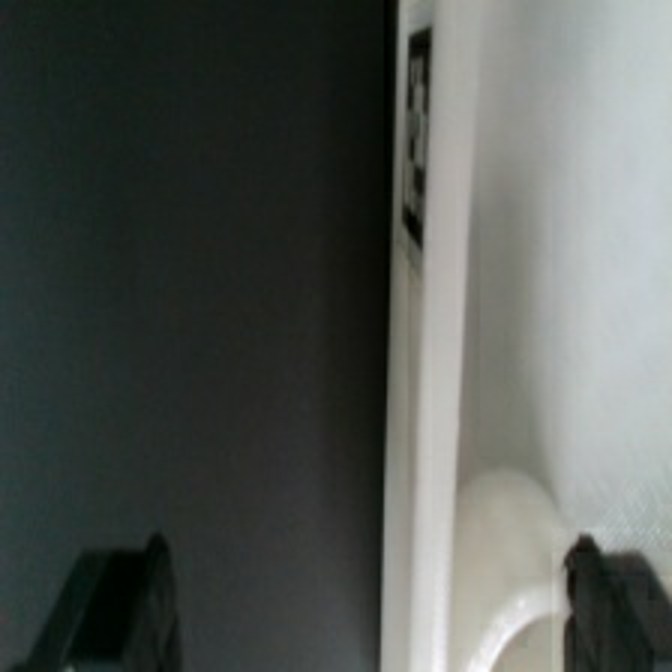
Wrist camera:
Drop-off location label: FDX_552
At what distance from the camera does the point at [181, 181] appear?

10.1 centimeters

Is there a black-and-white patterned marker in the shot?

Yes, near the top.

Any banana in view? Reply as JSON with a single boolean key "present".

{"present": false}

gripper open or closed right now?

The gripper is open, with its fingers well apart.

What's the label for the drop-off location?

The drop-off location label is FDX_552.

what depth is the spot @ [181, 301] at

10.5 centimeters

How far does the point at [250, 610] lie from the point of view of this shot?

11.7 centimeters

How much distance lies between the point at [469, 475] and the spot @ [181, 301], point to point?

6.9 centimeters

